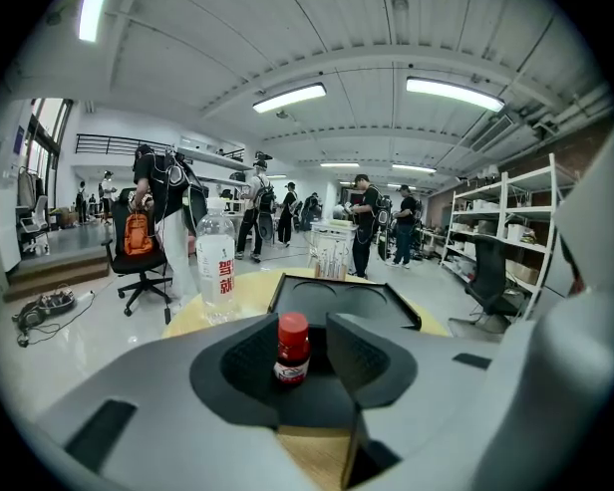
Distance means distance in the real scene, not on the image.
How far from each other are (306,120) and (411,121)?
205.2cm

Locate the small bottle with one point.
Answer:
[291,347]

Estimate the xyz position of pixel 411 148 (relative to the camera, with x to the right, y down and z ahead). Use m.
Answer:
(2.627, -2.433, 2.952)

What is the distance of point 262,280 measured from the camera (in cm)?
43.9

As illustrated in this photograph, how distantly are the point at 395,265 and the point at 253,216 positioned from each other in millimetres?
3114

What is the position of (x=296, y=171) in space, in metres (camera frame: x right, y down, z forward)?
(-0.348, -2.458, 4.692)

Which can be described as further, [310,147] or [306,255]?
[310,147]

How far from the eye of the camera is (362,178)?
1.929m

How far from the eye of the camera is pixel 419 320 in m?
0.198

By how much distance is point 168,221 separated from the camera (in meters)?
0.880

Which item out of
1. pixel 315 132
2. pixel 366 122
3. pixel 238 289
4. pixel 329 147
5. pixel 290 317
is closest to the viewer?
pixel 290 317

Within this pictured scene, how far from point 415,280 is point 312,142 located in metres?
4.041

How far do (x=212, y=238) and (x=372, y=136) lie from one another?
3.705 m

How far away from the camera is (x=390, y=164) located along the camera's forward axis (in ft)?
12.957

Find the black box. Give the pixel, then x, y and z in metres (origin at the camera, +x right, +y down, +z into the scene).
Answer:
[346, 298], at (0.074, 0.100, 0.270)

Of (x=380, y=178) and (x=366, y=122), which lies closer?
(x=366, y=122)

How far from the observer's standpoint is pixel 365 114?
6.915 ft

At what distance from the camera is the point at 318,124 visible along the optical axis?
2714 mm

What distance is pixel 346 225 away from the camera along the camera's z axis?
202.9cm
